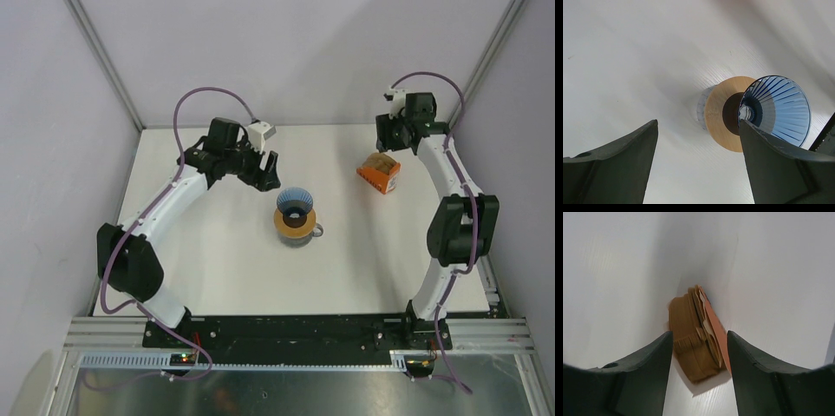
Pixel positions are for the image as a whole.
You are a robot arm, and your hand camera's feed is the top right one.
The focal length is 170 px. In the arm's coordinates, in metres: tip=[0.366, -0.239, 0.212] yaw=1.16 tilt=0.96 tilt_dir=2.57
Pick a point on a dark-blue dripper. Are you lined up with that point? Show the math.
Dark-blue dripper: at (780, 108)
Where the gripper would land if lowered vertically: (679, 117)
Offset right in the image ≈ 0.125 m
Offset up in the image ≈ 0.013 m
Image right, in the arm's axes = (cos(yaw), sin(yaw)) = (cos(1.16), sin(1.16)) = (0.399, 0.917)
Image up, in the arm's axes = (-sin(yaw), cos(yaw)) = (-0.917, 0.399)
Move = offset right × image right + offset up × image up = 0.125 × (0.399, 0.917) + 0.013 × (-0.917, 0.399) = (0.038, 0.120) m
Target = tip + move = (0.366, -0.239) + (0.038, 0.120) = (0.404, -0.119) m
Length of the move = √(0.038² + 0.120²) = 0.126 m
Lined up (within 0.02 m)? 0.126 ≥ 0.02, so no
